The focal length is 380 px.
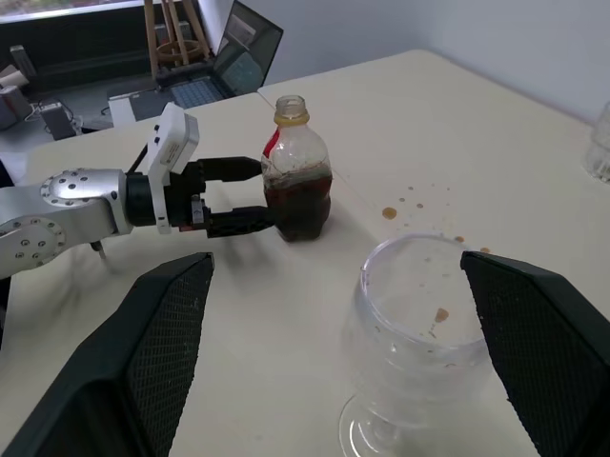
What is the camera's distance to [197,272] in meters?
0.089

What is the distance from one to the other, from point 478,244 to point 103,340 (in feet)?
1.182

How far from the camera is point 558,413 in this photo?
0.216ft

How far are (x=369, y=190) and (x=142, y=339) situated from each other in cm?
38.4

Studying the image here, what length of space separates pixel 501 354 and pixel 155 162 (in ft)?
0.887

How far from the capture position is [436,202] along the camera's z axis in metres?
0.404

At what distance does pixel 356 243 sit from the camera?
1.211 ft

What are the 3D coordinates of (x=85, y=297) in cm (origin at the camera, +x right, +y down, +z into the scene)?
(-19.9, 6.4, 34.7)

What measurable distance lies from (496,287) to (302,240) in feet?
0.998

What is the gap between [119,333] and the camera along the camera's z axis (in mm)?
61

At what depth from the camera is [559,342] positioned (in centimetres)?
6.5

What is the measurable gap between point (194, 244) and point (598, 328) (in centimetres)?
35.7

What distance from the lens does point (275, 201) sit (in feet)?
1.166

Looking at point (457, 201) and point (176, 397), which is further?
point (457, 201)

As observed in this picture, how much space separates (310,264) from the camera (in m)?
0.354

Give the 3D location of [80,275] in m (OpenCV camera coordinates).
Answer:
(-0.215, 0.047, 0.366)

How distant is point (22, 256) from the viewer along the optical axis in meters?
0.289

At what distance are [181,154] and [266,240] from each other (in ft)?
0.418

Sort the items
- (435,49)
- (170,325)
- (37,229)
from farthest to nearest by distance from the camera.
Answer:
1. (435,49)
2. (37,229)
3. (170,325)

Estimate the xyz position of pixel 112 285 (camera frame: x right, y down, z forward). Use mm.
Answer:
(-176, 54, 353)

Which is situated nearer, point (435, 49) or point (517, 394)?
point (517, 394)

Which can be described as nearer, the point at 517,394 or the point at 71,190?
the point at 517,394

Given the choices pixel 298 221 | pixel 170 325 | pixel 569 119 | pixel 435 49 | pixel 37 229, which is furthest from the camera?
pixel 435 49
